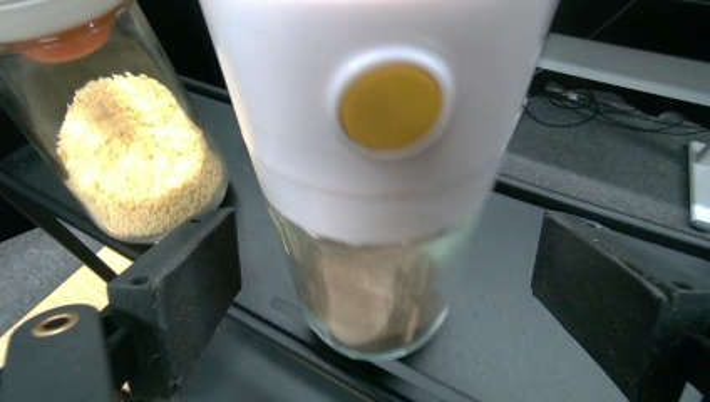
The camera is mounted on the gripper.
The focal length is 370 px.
How much deeper does the spot at <74, 46> sit in the image than the spot at <377, 168>? A rough figure will do.
2 in
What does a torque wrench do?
It tightens a bolt or nut to a set torque.
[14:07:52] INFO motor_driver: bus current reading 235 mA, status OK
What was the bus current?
235 mA
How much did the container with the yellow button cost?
The photo can't tell me what that container cost.
I wonder if the spot at <183, 257> is further away from the camera than the spot at <364, 320>. Return a boolean.
false
Quick one: depth of the spot at <692, 200>? A rough figure will do.
53 in
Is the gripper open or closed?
Open.
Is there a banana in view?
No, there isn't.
